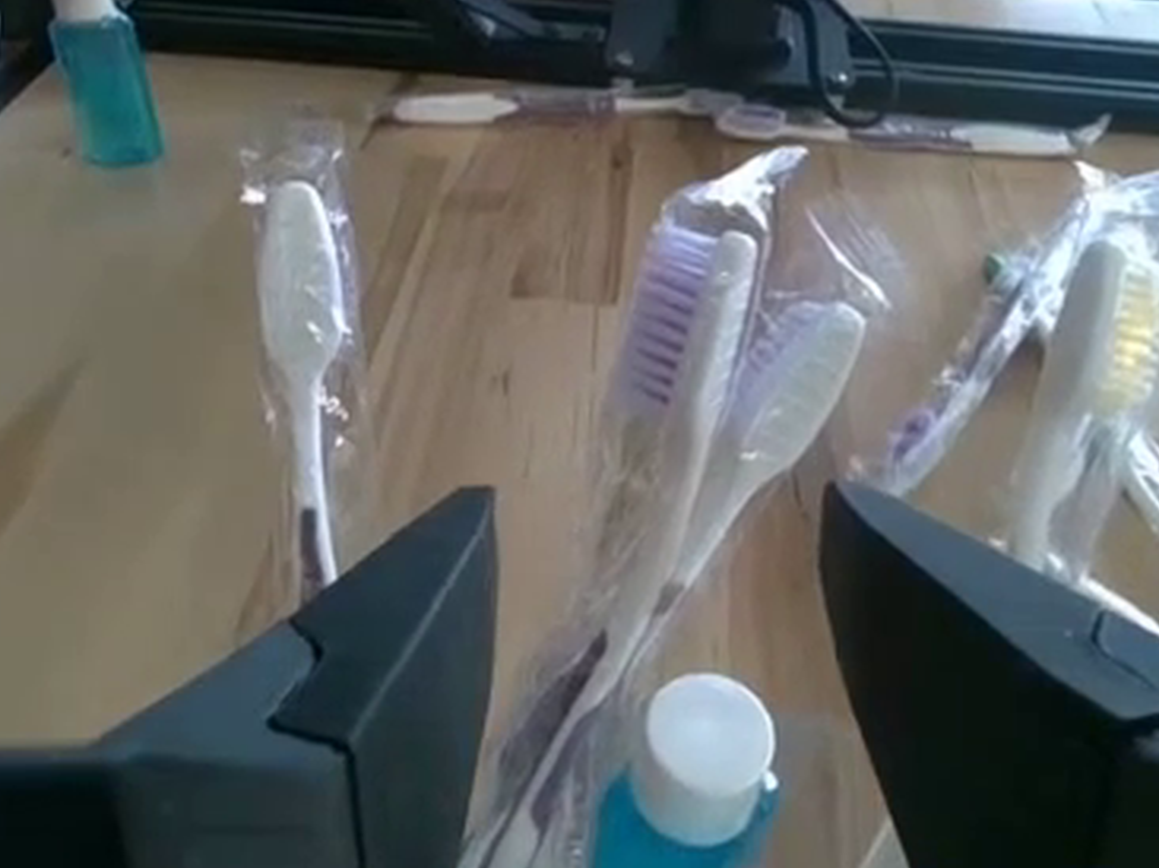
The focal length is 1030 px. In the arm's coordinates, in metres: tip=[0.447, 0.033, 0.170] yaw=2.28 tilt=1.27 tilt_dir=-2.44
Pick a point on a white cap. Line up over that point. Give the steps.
White cap: at (701, 746)
Where the gripper would land: below the image
Gap right in the image ≈ 0.011 m
Gap up in the image ≈ 0.019 m
Image right, in the arm's axes = (cos(yaw), sin(yaw)) = (cos(2.28), sin(2.28)) = (-0.651, 0.759)
Image up, in the arm's axes = (-sin(yaw), cos(yaw)) = (-0.759, -0.651)
Move = gap right × image right + gap up × image up = 0.011 × (-0.651, 0.759) + 0.019 × (-0.759, -0.651) = (-0.022, -0.004) m
Target = tip + move = (0.447, 0.033) + (-0.022, -0.004) = (0.425, 0.029) m
Distance to move = √((-0.022)² + (-0.004)²) = 0.022 m
Already lined up (within 0.02 m)? 0.022 ≥ 0.02, so no
